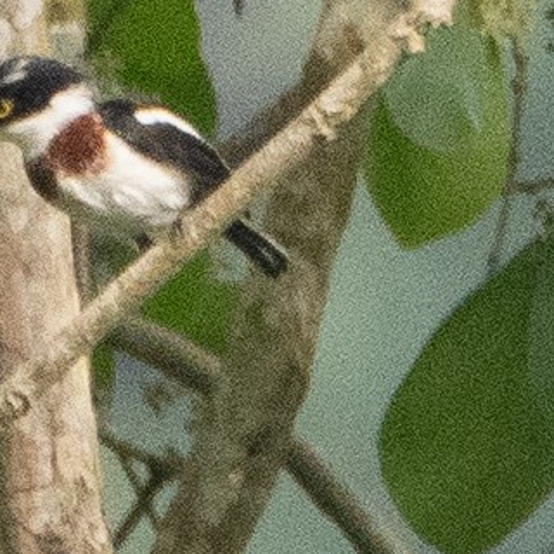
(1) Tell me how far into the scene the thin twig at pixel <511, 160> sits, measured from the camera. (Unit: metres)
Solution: Roughly 0.963 m from the viewpoint.
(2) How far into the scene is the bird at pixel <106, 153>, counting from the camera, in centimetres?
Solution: 79.2 cm from the camera.
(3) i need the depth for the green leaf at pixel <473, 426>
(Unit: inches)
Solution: It's roughly 35.1 in from the lens.
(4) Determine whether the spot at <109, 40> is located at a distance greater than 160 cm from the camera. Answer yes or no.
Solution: No
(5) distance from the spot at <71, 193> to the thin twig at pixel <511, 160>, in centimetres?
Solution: My estimate is 22.6 cm.
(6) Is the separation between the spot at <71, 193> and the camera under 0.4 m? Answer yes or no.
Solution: No
